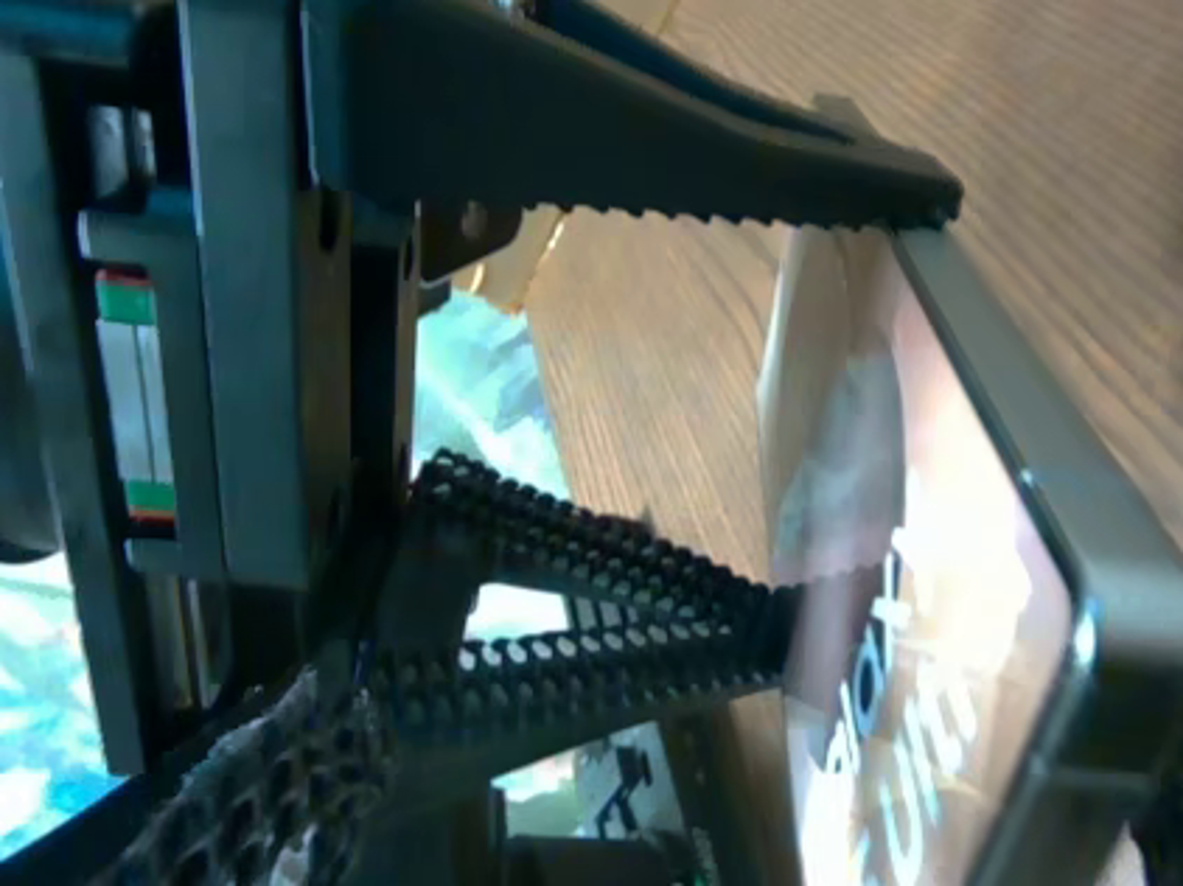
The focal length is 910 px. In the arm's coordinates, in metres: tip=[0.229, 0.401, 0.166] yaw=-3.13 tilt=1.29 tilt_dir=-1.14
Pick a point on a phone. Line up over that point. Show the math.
Phone: pixel (1002, 637)
Where the gripper would land: (842, 741)
Error right in the picture ≈ 0.040 m
Error up in the picture ≈ -0.005 m, ignoring height (the point only appears above the landing spot because of the viewpoint)
Picture right, in the arm's axes = (cos(yaw), sin(yaw)) = (cos(-3.13), sin(-3.13)) = (-1.000, -0.012)
Picture up, in the arm's axes = (-sin(yaw), cos(yaw)) = (0.012, -1.000)
Move = error right × picture right + error up × picture up = 0.040 × (-1.000, -0.012) + (-0.005) × (0.012, -1.000) = (-0.040, 0.005) m
New position = tip + move = (0.229, 0.401) + (-0.040, 0.005) = (0.189, 0.406) m
Length of the move = √((-0.040)² + 0.005²) = 0.040 m
Already lined up (within 0.02 m)? 0.040 ≥ 0.02, so no
